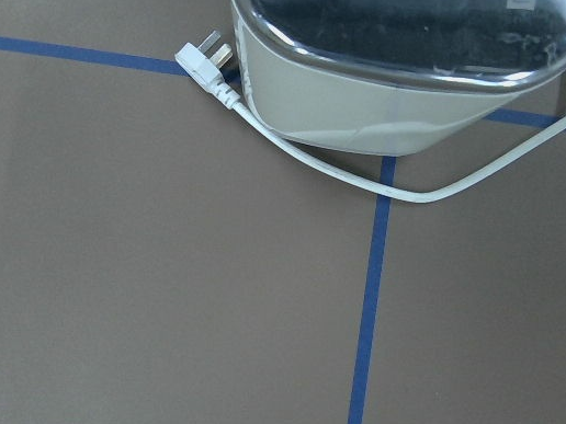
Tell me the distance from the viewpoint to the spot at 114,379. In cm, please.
The depth is 36.8 cm.
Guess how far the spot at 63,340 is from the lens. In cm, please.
About 36.8 cm from the camera.
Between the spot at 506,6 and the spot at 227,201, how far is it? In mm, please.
Looks like 230 mm.
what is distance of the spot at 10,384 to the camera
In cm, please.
It's roughly 36.5 cm from the lens.
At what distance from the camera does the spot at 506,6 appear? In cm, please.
19.9 cm, roughly.
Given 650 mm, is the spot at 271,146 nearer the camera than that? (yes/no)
Yes.
